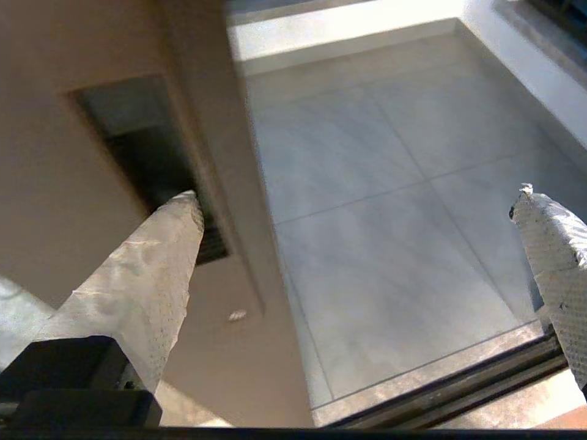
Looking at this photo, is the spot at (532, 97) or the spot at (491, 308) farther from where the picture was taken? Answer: The spot at (532, 97).
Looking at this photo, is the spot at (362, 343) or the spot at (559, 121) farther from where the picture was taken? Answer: The spot at (559, 121).
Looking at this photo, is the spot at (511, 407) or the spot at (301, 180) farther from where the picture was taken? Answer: The spot at (301, 180).
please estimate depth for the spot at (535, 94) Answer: 142 centimeters.
